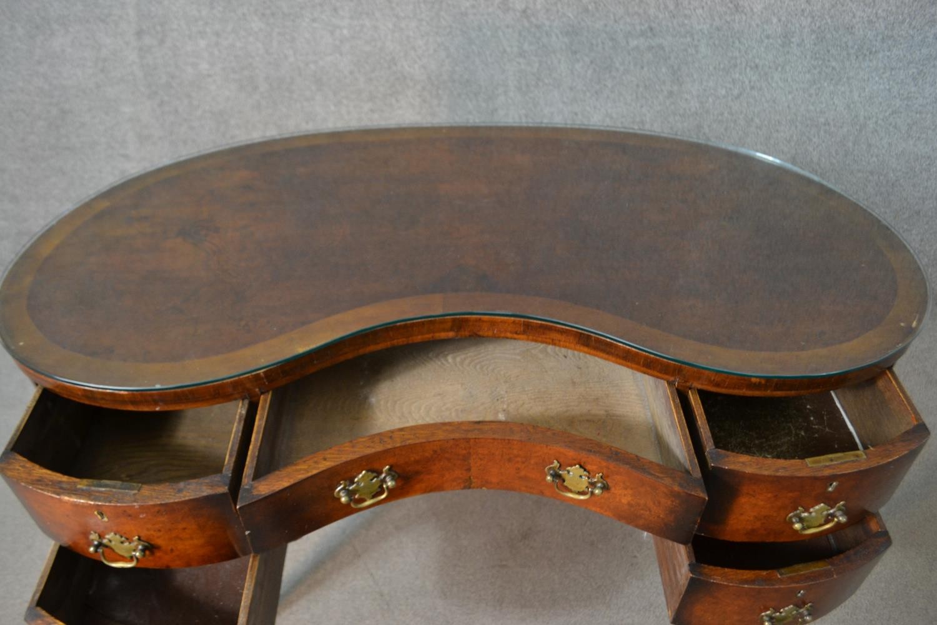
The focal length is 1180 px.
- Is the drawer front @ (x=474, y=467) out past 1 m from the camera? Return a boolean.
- true
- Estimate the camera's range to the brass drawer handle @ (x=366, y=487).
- 1.41 m
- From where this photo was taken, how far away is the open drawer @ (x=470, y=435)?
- 1.39 m
